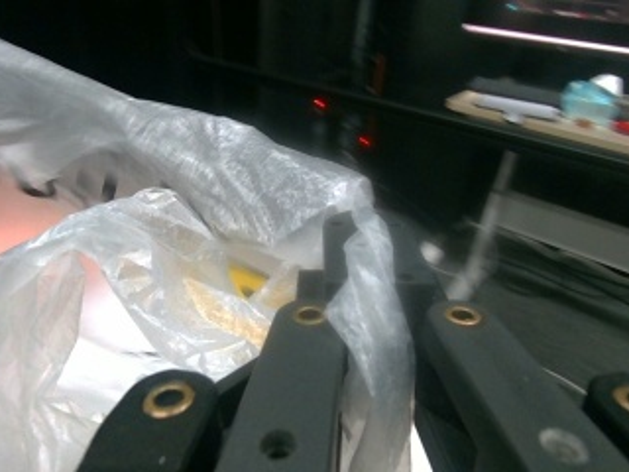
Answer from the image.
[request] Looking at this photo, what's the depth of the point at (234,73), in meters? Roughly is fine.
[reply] ~1.28 meters.
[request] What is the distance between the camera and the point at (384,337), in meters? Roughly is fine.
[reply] ~0.08 meters.
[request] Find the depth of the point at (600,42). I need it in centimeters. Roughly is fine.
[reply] ~117 centimeters.
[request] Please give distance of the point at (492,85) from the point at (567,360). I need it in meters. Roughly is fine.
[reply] ~0.92 meters.
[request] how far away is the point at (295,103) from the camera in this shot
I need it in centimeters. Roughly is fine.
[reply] ~152 centimeters.
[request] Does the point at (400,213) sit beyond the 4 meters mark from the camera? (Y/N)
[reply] N.
